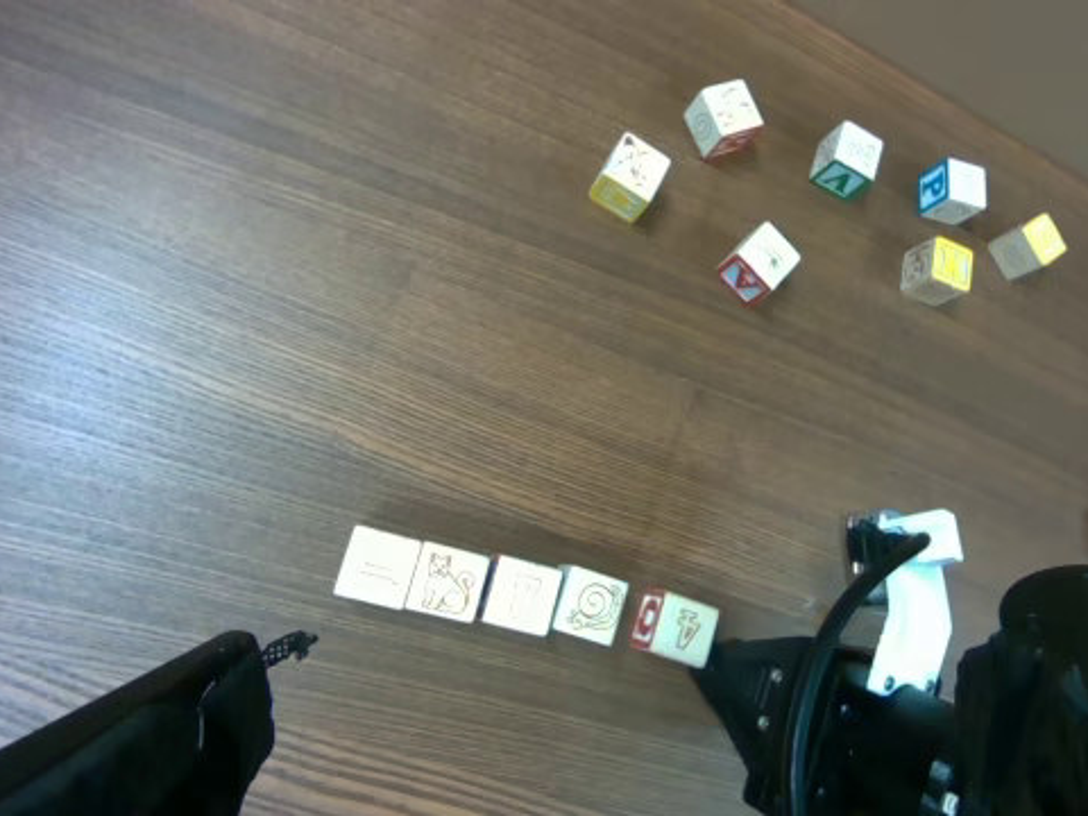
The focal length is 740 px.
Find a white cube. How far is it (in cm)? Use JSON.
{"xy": [595, 592], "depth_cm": 34.1}
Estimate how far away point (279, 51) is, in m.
0.37
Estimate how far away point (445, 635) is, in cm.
34.4
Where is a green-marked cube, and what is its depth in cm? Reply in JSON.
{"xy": [846, 157], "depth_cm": 44.3}
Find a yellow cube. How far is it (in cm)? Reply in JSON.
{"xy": [937, 261], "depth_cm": 45.2}
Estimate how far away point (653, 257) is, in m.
0.42
